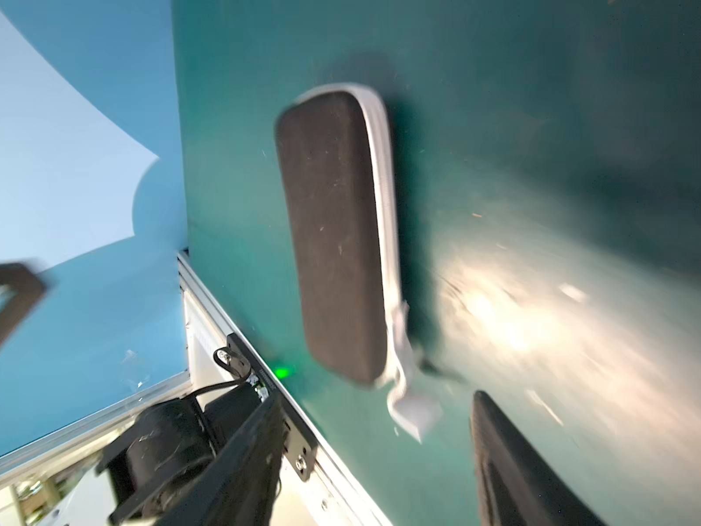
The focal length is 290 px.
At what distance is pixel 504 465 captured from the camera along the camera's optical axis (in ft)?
0.248

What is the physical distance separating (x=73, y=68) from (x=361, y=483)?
1.760 ft

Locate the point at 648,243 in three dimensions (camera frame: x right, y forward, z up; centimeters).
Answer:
(11.8, 10.9, 0.7)

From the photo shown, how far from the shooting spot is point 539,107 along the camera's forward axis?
4.91 inches

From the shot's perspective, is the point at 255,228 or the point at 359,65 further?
the point at 255,228

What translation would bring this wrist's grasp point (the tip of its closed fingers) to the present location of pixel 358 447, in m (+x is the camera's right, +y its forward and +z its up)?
(0.002, 0.179, -0.110)

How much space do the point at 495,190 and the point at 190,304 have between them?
56.0 centimetres

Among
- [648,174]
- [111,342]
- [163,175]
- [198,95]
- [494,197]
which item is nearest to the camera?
[648,174]

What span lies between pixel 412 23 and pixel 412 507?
318mm

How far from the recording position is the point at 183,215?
512 mm

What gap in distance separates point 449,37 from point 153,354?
2.294ft

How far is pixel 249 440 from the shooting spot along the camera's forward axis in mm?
83

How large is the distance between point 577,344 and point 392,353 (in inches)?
3.69

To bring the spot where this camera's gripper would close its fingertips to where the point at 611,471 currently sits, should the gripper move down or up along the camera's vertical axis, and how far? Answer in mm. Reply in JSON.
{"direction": "down", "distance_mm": 44}

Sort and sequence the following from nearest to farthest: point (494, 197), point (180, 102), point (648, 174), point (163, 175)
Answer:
point (648, 174), point (494, 197), point (180, 102), point (163, 175)

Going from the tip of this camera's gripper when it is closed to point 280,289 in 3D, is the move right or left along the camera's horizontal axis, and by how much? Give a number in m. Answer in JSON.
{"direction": "left", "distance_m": 0.079}

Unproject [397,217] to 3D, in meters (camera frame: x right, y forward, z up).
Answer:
(0.031, 0.191, 0.028)

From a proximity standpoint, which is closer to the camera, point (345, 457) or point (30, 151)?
point (345, 457)

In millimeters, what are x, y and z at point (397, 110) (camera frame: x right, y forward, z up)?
(29, 174, 86)

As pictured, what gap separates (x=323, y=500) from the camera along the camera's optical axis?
0.349 meters

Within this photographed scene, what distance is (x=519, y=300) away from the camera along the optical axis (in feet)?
0.485

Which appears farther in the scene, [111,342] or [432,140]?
[111,342]

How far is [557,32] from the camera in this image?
0.378ft

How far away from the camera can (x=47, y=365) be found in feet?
1.660

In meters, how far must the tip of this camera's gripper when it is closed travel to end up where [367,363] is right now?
0.086

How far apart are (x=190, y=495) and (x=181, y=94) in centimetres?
45.7

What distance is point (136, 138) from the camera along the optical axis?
42.5cm
